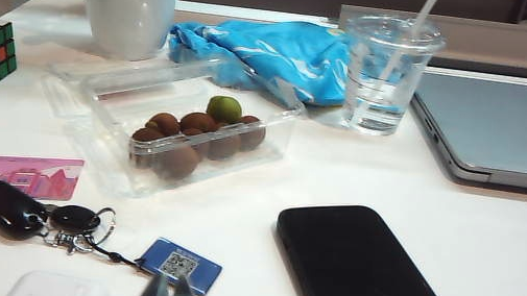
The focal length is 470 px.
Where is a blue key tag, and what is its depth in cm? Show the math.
Location: (164, 257)
Edges: (147, 250), (212, 282)
Apparent size = √((212 − 147)² + (282 − 250)²) = 72 px
Physical size ≈ 4.9 cm
Depth = focal length × physical size / apparent size = 470 × 4.9 / 72 = 32.0 cm
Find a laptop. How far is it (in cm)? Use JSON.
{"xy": [480, 120], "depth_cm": 50.6}
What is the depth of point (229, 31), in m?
0.636
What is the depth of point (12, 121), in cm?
45.9
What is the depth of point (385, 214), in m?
0.384
